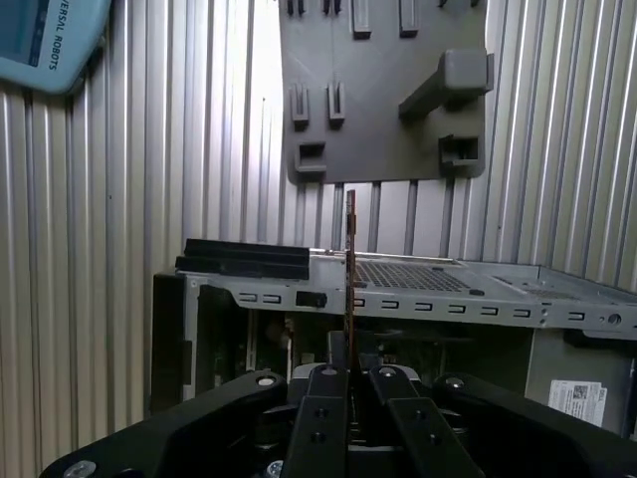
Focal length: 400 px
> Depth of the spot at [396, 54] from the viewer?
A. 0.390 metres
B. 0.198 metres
A
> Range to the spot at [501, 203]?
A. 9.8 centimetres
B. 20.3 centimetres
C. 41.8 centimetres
C
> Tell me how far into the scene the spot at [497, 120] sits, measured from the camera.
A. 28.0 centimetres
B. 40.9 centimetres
B
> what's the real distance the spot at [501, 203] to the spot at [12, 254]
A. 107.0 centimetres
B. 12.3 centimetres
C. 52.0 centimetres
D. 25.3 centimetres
C
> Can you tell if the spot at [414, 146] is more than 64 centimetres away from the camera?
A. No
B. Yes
A
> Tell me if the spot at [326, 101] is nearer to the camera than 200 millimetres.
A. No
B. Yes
A
